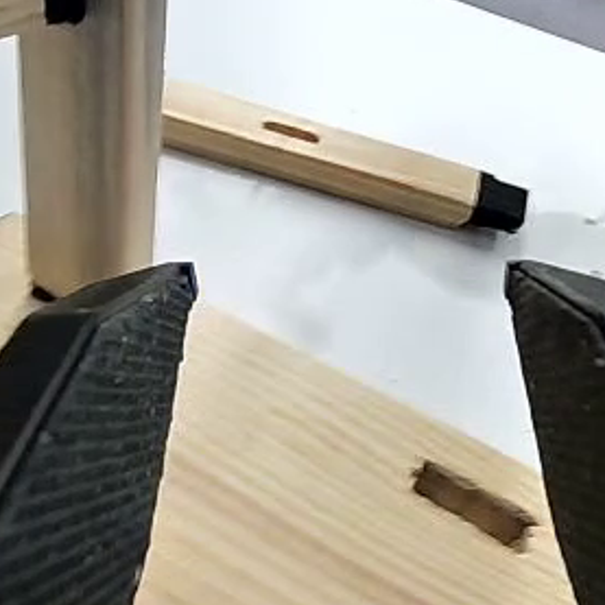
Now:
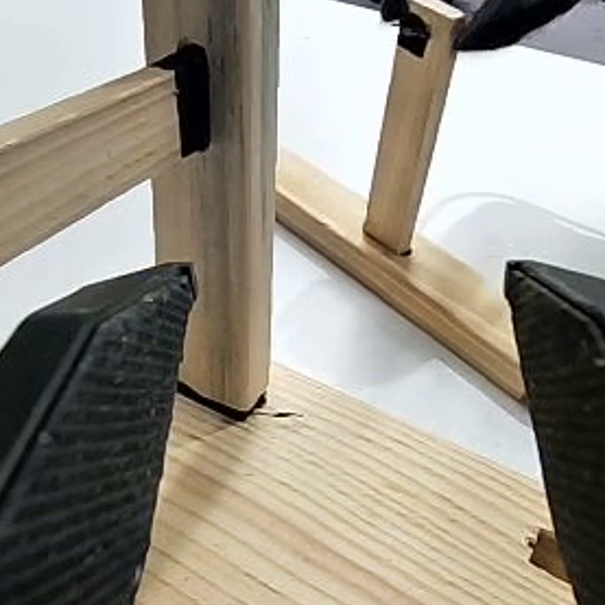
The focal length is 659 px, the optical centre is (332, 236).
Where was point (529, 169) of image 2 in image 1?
[455, 121]
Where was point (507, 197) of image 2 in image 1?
[430, 147]
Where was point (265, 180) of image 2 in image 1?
[150, 66]
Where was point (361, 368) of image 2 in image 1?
[257, 304]
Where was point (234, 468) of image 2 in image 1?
hidden
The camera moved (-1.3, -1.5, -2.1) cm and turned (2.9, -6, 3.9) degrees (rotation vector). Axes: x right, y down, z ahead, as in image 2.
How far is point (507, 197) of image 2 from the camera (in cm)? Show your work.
In image 1: (430, 147)
Lens distortion: small
Corrected for the turn = (430, 147) rotated by (-2.9, 6, -3.9) degrees = (496, 170)
Shift in y = 170 - 197 = -27 px
Pixels from centre = 170 - 236 = -66 px
Depth = (focal length * move down - pixels from centre * move ahead) / shift = (659 * (-1.5) - (-66) * (-2.1)) / (-27) = (-988.5 - 138.6) / (-27) = -1127.1 / (-27) = 41.7 cm
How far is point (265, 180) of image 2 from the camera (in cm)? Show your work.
In image 1: (150, 66)
Lens distortion: small
Corrected for the turn = (150, 66) rotated by (-2.9, 6, -3.9) degrees = (214, 115)
Shift in y = 115 - 180 = -65 px
Pixels from centre = 115 - 236 = -121 px
Depth = (focal length * move down - pixels from centre * move ahead) / shift = (659 * (-1.5) - (-121) * (-2.1)) / (-65) = (-988.5 - 254.1) / (-65) = -1242.6 / (-65) = 19.1 cm
